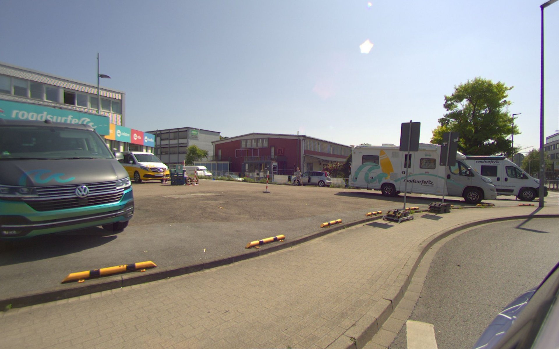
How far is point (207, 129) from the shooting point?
231ft

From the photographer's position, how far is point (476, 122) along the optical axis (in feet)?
122

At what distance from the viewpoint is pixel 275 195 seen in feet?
37.1

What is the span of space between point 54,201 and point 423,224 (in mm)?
8374

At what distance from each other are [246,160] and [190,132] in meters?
22.4

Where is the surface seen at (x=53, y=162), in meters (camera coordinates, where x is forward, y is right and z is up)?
(4.37, -3.36, 0.13)

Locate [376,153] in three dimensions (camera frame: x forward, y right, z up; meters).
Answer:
(15.82, 5.49, 0.94)

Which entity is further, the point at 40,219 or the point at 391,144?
the point at 391,144

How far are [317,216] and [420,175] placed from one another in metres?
9.29

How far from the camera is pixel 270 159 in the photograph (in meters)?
47.6

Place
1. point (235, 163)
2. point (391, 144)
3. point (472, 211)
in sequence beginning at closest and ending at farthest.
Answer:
point (472, 211) < point (391, 144) < point (235, 163)

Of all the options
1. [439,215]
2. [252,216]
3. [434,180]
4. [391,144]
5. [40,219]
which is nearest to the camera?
[40,219]

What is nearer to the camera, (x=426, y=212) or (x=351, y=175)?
(x=426, y=212)

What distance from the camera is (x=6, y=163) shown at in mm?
4135

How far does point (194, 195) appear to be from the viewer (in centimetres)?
960

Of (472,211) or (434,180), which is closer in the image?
(472,211)

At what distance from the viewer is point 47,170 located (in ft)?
13.7

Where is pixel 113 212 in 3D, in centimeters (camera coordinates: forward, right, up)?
(467, -262, -64)

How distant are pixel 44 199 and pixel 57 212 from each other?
238 mm

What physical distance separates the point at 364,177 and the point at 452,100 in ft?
100

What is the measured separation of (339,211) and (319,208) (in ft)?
2.05

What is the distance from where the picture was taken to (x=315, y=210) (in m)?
8.79

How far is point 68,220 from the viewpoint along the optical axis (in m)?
3.99
